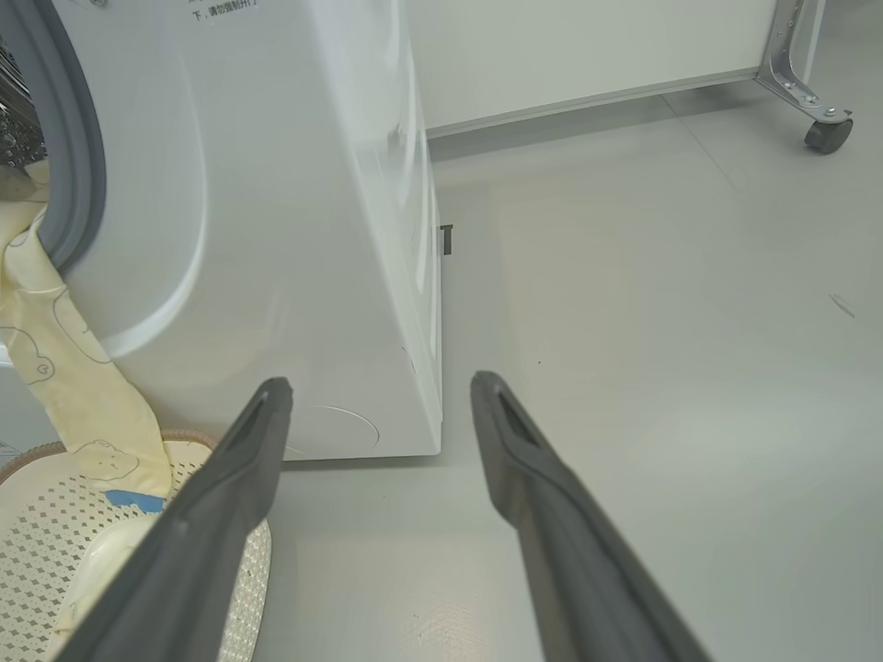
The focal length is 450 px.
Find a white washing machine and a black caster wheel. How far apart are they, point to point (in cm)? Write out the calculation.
White washing machine: at (222, 111), depth: about 21.7 cm
Black caster wheel: at (827, 136), depth: about 64.9 cm
Difference across the image: about 77.5 cm
Depth difference = 64.9 - 21.7 = 43.2 cm
Total distance = sqrt(difference across the image^2 + depth difference^2) = sqrt(77.5^2 + 43.2^2) = 88.7 cm
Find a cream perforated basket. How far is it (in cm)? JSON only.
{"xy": [41, 511], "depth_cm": 47.7}
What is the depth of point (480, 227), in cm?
74.5
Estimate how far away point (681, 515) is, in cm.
40.3
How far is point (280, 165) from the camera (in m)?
0.236
